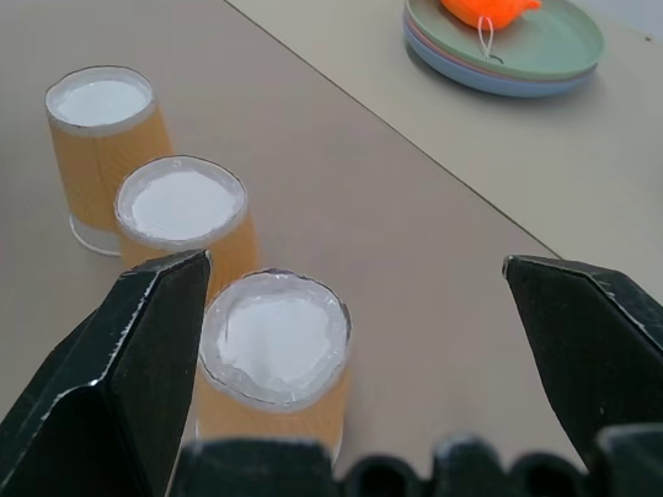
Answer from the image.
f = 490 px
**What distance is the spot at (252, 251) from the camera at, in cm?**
21.9

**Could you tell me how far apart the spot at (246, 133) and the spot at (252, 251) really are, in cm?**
17.2

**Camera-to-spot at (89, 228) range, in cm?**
26.7

